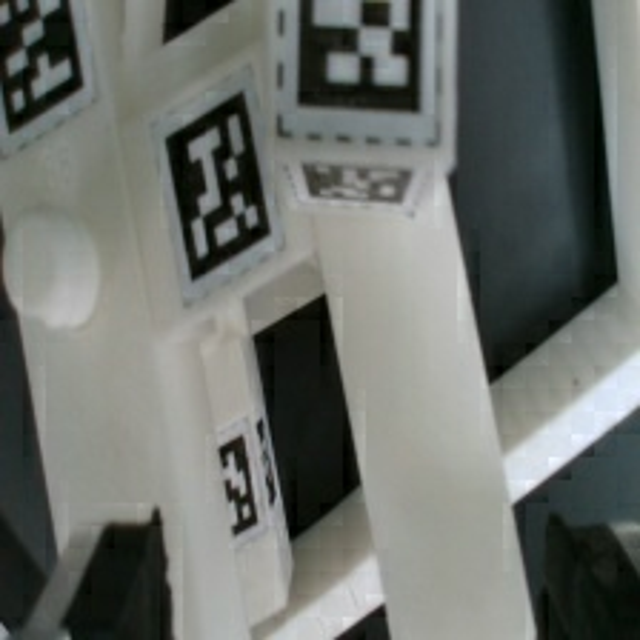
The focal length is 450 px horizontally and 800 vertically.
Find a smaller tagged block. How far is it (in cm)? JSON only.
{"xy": [224, 218], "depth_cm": 10.4}
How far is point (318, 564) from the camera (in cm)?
24.7
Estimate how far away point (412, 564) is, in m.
0.102
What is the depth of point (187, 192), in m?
0.104
